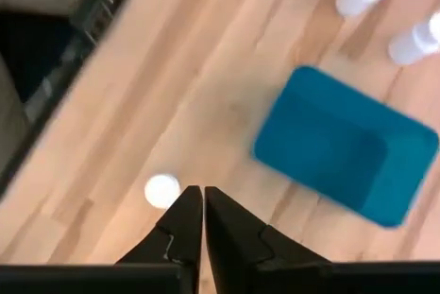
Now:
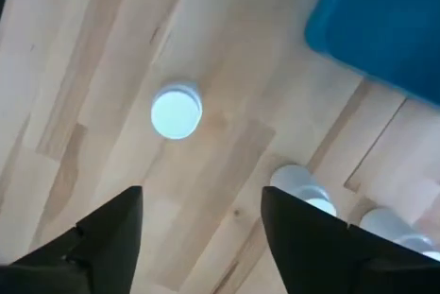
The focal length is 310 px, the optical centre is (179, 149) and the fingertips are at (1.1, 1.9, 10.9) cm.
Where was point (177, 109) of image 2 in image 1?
[164, 187]
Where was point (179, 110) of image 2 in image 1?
[165, 187]
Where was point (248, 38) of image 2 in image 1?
[214, 150]
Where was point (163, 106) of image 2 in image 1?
[155, 184]
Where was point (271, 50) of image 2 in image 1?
[228, 159]
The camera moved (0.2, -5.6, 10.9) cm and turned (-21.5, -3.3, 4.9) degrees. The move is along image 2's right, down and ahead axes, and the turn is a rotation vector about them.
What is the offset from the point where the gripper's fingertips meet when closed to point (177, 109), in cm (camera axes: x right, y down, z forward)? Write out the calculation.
Match in image 1: (164, 187)
Lens distortion: small
With the camera's turn undone = (164, 187) rotated by (21.5, 3.3, -4.9) degrees = (180, 69)
Shift in y = 69 - 109 = -40 px
Pixels from centre = 69 - 149 = -80 px
Depth = (focal length × move down - pixels from centre × move ahead) / shift = (310 × (-5.6) - (-80) × 10.9) / (-40) = (-1736 - (-872)) / (-40) = -864 / (-40) = 21.6 cm
Right of the camera = (x - centre x) × depth / focal length = (177 - 179) × 21.6 / 310 = -0.1 cm
Down from the camera = (y - centre y) × depth / focal length = (109 - 149) × 21.6 / 310 = -2.8 cm
Offset = (right, down, depth) - fingertips = (-0.1, -2.8, 21.6) - (1.1, 1.9, 10.9) = (-1.2, -4.7, 10.7) cm
If I closed now, would that point be between the fingertips? no
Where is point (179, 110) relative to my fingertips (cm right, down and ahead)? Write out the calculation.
Match in image 1: (165, 187)
Lens distortion: small
With the camera's turn undone = (165, 187) rotated by (21.5, 3.3, -4.9) degrees = (181, 69)
Shift in y = 69 - 110 = -41 px
Pixels from centre = 69 - 149 = -80 px
Depth = (focal length × move down - pixels from centre × move ahead) / shift = (310 × (-5.6) - (-80) × 10.9) / (-41) = (-1736 - (-872)) / (-41) = -864 / (-41) = 21.1 cm
Right of the camera = (x - centre x) × depth / focal length = (179 - 179) × 21.1 / 310 = 0.0 cm
Down from the camera = (y - centre y) × depth / focal length = (110 - 149) × 21.1 / 310 = -2.7 cm
Offset = (right, down, depth) - fingertips = (0.0, -2.7, 21.1) - (1.1, 1.9, 10.9) = (-1.1, -4.6, 10.2) cm
If I closed now, would that point be between the fingertips? no
